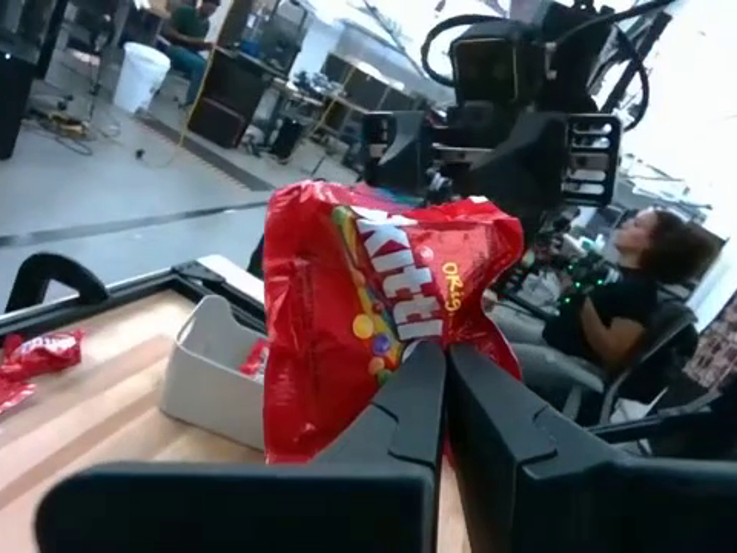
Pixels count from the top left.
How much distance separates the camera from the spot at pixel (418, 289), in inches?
4.2 inches.
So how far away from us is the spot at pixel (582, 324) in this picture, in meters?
1.811 meters.
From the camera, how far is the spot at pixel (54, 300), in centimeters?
57.6 centimeters.
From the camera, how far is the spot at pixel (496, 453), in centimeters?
6.9 centimeters.
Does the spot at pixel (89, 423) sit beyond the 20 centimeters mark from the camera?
Yes.
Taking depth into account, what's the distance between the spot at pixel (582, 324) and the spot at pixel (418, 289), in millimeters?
1889 millimeters.
